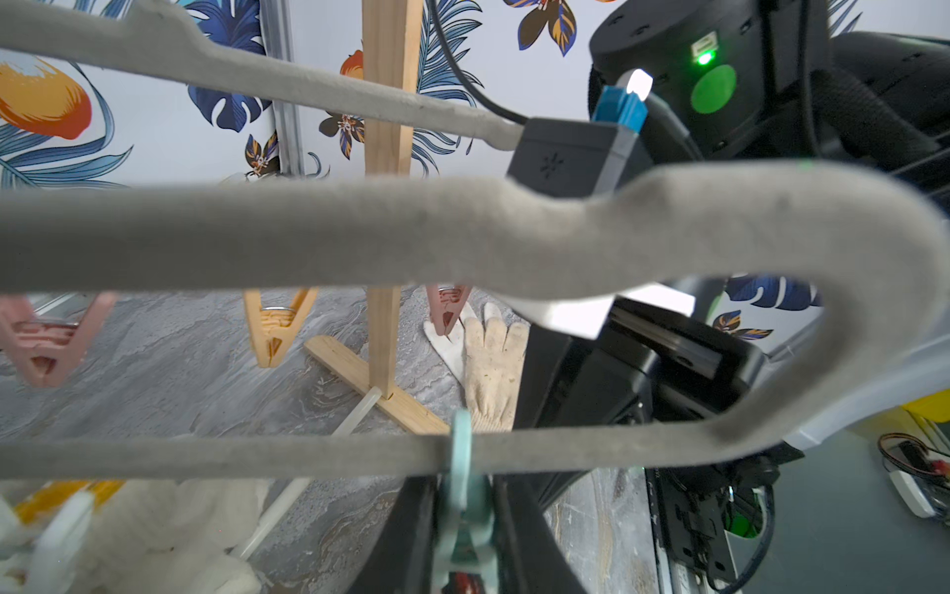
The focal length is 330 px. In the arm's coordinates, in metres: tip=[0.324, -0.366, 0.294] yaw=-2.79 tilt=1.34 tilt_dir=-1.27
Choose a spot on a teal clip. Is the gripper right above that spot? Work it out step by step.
Teal clip: at (463, 551)
Spot straight below the gripper: (468, 468)
Offset right in the image ~ 0.000 m
Offset up in the image ~ -0.018 m
Image right, in the arm's axes = (cos(yaw), sin(yaw)) = (cos(-2.79), sin(-2.79)) = (-0.939, -0.344)
Image up, in the arm's axes = (-sin(yaw), cos(yaw)) = (0.344, -0.939)
Move = offset right * image right + offset up * image up = 0.000 * (-0.939, -0.344) + (-0.018) * (0.344, -0.939) = (-0.006, 0.017) m
Target = tip + move = (0.324, -0.366) + (-0.006, 0.017) = (0.318, -0.349) m
Length of the move = sqrt((-0.006)**2 + 0.017**2) = 0.018 m
Lined up (within 0.02 m)? 0.018 < 0.02, so yes
